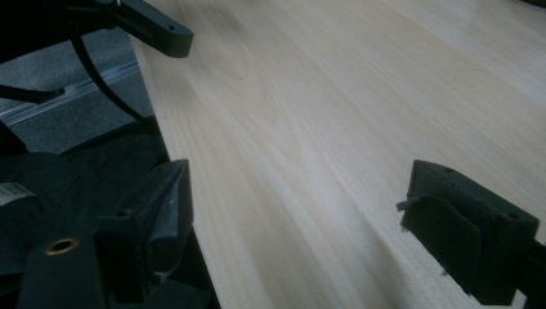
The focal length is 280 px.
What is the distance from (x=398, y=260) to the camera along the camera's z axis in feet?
0.39

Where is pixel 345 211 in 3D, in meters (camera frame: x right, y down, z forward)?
(0.035, 0.027, 0.133)

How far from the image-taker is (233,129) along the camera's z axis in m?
0.17

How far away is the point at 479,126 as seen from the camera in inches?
5.81

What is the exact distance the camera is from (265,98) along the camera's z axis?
0.18m

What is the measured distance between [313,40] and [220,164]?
117 millimetres

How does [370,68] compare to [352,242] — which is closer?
[352,242]

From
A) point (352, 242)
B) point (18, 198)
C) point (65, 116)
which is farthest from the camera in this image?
point (65, 116)

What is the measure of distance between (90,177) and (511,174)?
0.34m

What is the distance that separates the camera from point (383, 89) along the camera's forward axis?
17.0cm

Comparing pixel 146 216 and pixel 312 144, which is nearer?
pixel 146 216

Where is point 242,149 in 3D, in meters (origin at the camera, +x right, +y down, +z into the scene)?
(-0.016, -0.003, 0.159)

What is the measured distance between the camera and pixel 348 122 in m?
0.16

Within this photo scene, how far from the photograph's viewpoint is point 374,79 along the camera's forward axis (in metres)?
0.18

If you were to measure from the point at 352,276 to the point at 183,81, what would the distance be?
16.2 cm

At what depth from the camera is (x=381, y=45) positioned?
0.628ft

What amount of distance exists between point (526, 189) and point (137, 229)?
16.0 centimetres
